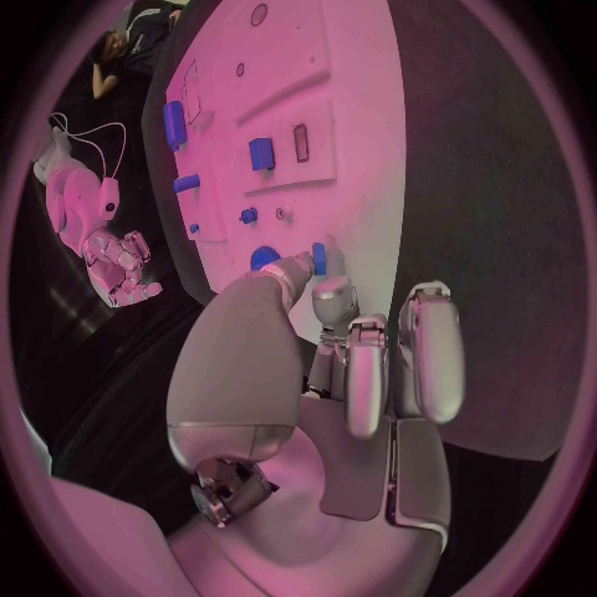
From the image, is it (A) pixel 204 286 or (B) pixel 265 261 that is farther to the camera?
(A) pixel 204 286

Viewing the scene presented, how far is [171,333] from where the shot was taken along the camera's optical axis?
2.435 ft

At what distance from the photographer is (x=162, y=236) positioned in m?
0.823

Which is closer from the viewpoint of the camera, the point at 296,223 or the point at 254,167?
the point at 254,167

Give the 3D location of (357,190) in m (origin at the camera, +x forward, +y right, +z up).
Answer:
(0.115, 0.042, 0.066)

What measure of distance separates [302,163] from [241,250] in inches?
5.77

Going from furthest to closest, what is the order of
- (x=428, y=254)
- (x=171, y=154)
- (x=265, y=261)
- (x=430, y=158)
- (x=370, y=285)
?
(x=171, y=154) → (x=265, y=261) → (x=370, y=285) → (x=428, y=254) → (x=430, y=158)

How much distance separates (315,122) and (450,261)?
0.132 meters

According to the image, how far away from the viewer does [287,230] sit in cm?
17.1

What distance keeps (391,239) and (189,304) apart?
4.181 feet

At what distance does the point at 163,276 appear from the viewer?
2.958 ft

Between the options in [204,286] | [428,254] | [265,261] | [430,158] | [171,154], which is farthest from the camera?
[204,286]

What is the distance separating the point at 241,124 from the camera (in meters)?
0.139

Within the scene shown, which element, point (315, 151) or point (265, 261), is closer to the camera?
point (315, 151)

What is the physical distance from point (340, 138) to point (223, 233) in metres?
0.200

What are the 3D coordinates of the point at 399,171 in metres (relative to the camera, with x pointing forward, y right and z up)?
(0.092, 0.067, 0.070)

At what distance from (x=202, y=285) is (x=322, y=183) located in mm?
414

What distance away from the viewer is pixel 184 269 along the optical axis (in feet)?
1.558

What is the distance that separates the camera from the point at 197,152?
19.6 cm

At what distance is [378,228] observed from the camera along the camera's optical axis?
11.9 cm

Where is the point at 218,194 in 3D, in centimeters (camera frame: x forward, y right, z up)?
(21.0, -12.2, 12.1)

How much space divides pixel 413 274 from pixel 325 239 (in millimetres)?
81

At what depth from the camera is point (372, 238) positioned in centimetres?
12.5
